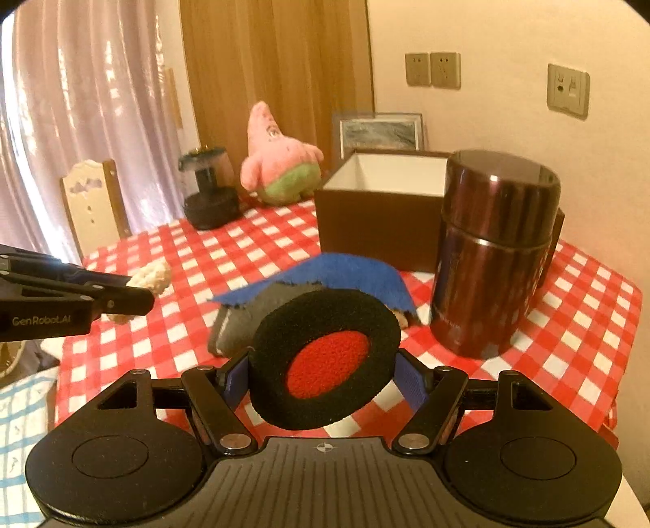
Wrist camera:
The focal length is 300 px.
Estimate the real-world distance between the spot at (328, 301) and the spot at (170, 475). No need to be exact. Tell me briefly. Taking depth into account, the spot at (328, 301) and the spot at (170, 475) are 0.11 m apart.
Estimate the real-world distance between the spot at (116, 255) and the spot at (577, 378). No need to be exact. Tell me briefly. Taking depth into account, the spot at (116, 255) and the spot at (577, 378) are 0.82 m apart.
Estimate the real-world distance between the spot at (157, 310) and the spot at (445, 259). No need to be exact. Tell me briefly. Taking depth into account, the spot at (157, 310) and the spot at (445, 259) are 0.39 m apart.
